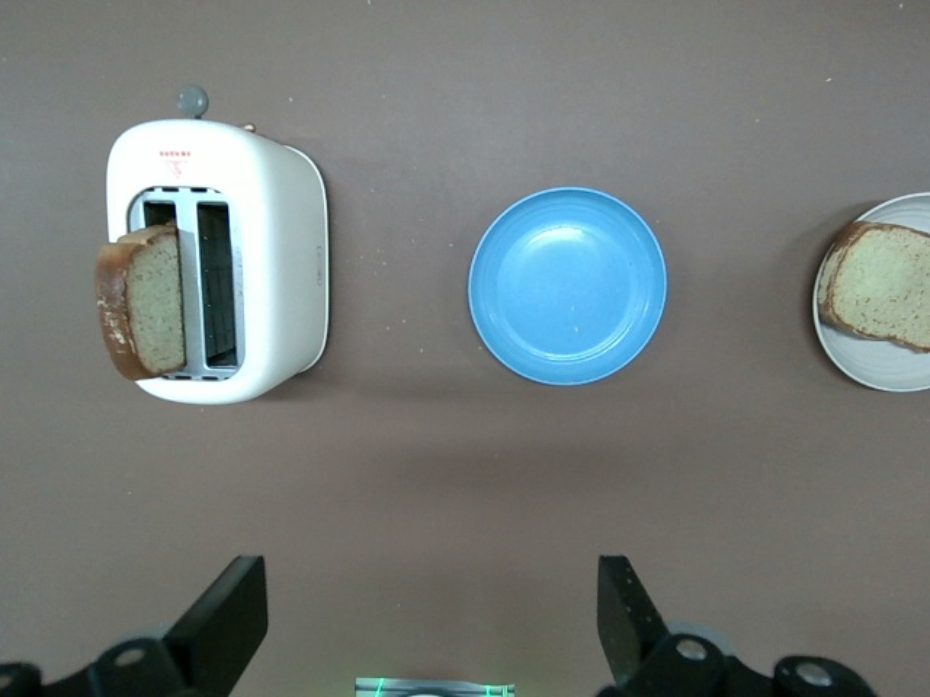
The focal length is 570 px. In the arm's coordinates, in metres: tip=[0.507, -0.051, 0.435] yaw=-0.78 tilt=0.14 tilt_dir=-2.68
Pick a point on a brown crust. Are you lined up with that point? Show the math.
Brown crust: pixel (114, 260)
Spot straight below the gripper: (477, 325)
Error right in the picture ≈ -0.233 m
Error up in the picture ≈ 0.082 m
Picture right, in the arm's axes = (cos(yaw), sin(yaw)) = (cos(-0.78), sin(-0.78)) = (0.711, -0.703)
Picture up, in the arm's axes = (-sin(yaw), cos(yaw)) = (0.703, 0.711)
Move = error right · picture right + error up · picture up = -0.233 · (0.711, -0.703) + 0.082 · (0.703, 0.711) = (-0.108, 0.222) m
Target = tip + move = (0.507, -0.051) + (-0.108, 0.222) = (0.399, 0.171) m
Distance to move = √((-0.108)² + 0.222²) = 0.247 m
Lined up (within 0.02 m)? 0.247 ≥ 0.02, so no
